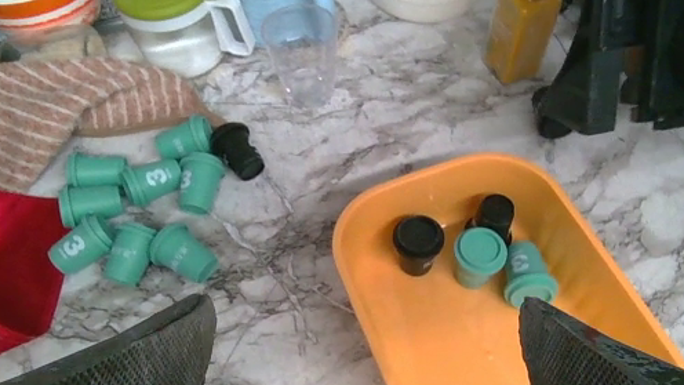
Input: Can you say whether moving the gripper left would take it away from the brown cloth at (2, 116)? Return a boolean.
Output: False
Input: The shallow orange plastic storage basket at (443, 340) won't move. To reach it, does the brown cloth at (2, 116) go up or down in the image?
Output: Down
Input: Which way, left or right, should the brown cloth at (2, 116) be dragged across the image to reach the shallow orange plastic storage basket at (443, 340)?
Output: Right
